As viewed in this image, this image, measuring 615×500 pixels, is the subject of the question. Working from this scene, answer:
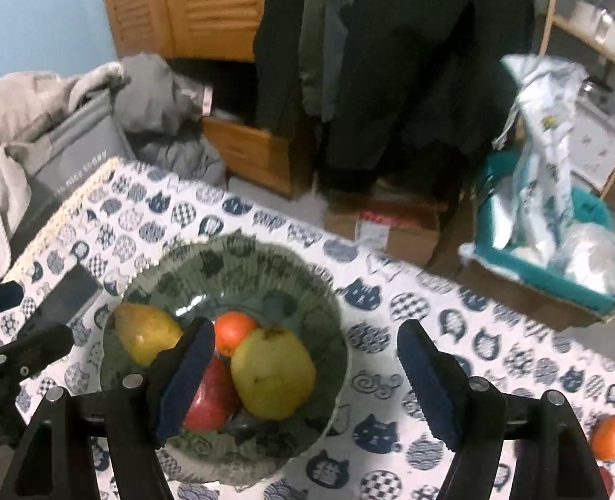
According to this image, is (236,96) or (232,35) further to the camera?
(236,96)

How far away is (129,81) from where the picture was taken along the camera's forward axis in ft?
1.801

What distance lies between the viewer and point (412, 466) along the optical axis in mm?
198

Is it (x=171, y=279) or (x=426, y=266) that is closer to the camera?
(x=171, y=279)

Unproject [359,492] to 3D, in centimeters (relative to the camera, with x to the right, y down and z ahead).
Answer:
(4.4, 20.2, 18.3)

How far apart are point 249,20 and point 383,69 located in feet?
1.176

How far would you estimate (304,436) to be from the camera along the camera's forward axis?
22.6 centimetres

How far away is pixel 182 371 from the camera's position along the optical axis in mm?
81

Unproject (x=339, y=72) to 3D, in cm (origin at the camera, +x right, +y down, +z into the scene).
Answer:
(5.1, -28.0, 40.4)

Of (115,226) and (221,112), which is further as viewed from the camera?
(221,112)

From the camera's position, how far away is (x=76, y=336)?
28.0cm

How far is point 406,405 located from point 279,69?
546 mm

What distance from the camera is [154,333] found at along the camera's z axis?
0.237 m

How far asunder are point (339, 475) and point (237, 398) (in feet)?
0.366

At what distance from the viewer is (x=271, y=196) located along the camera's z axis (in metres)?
0.907

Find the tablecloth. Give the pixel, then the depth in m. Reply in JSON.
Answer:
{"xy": [485, 350], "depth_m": 0.259}

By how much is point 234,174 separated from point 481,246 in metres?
0.784

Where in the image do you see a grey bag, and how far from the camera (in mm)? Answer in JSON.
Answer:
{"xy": [73, 158], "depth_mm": 386}

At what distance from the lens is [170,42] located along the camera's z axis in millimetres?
615
